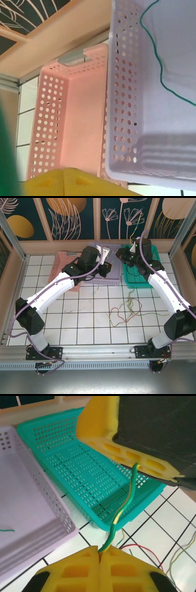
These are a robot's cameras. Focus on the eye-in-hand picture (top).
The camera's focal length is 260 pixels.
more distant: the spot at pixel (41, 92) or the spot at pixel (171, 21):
The spot at pixel (41, 92).
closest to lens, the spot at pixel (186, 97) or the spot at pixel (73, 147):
The spot at pixel (186, 97).
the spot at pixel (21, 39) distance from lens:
0.639 m.
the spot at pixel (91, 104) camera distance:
0.566 m.
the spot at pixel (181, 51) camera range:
0.444 m.
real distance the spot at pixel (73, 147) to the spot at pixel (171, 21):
0.322 m.
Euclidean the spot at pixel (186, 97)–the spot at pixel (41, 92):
0.307 m.
